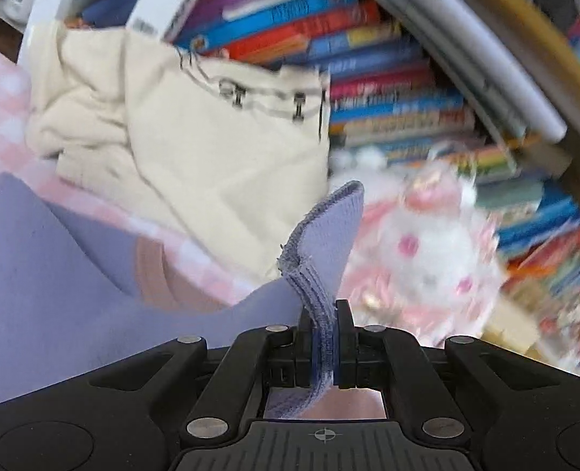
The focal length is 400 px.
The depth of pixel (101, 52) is 301 millimetres.
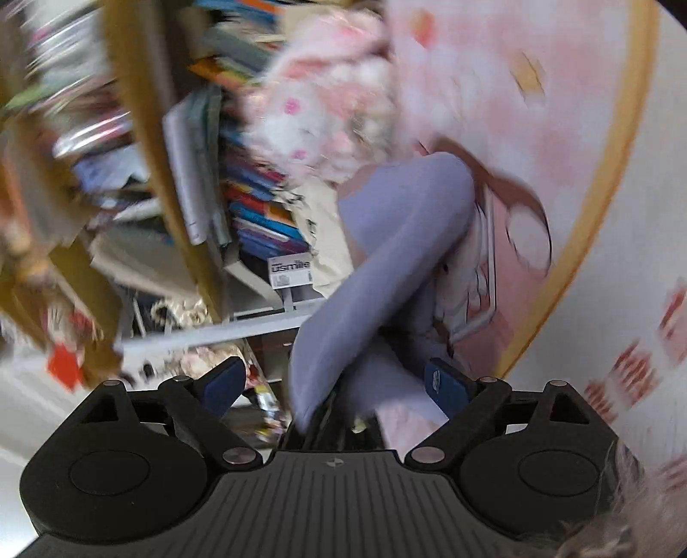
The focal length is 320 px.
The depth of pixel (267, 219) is 582 millimetres.
